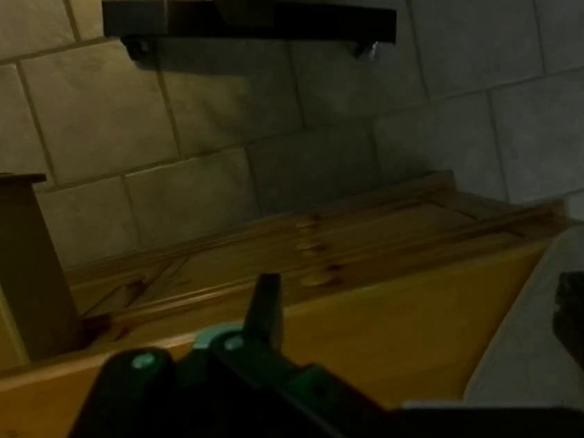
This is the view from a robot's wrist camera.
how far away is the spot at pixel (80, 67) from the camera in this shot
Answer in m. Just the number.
1.25
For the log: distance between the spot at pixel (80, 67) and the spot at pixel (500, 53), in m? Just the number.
1.01
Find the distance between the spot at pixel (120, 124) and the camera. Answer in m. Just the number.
1.27
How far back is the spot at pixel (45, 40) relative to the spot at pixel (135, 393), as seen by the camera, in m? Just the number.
1.15
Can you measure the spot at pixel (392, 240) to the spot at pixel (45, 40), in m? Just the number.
0.98
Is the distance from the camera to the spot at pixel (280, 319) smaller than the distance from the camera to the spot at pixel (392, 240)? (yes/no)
yes
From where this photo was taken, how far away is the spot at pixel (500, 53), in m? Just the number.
1.23
